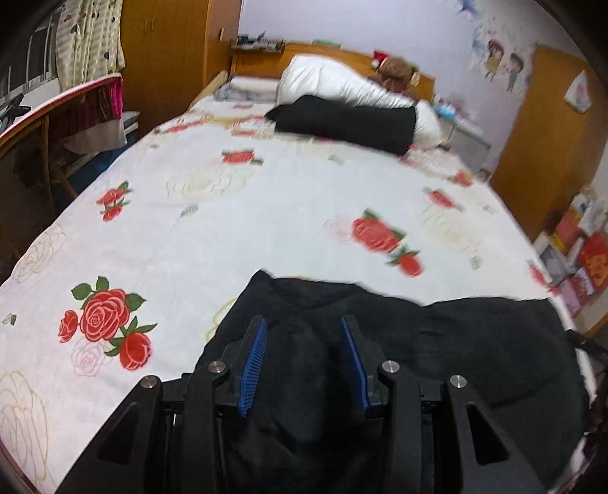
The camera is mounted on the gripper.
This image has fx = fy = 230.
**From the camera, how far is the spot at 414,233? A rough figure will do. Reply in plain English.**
Maybe 428 millimeters.

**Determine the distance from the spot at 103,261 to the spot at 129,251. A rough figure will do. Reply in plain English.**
About 51 millimeters.

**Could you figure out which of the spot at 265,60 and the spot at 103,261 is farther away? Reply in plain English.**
The spot at 265,60, it's more distant.

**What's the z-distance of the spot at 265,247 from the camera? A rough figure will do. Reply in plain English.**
That's 340 millimeters.

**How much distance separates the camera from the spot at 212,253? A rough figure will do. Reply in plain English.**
I'd say 318 millimeters.

